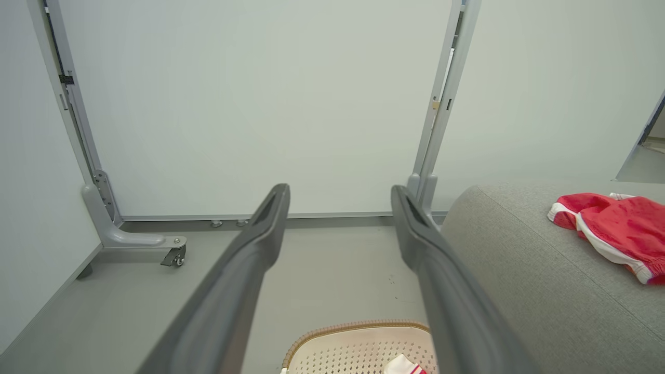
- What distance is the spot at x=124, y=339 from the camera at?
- around 53.2 cm
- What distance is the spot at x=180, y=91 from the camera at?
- around 64.4 cm
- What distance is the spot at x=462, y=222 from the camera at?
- around 62.4 cm
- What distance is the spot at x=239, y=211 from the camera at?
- around 83.4 cm
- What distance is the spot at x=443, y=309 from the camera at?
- around 6.3 cm
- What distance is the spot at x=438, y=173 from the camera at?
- around 89.9 cm
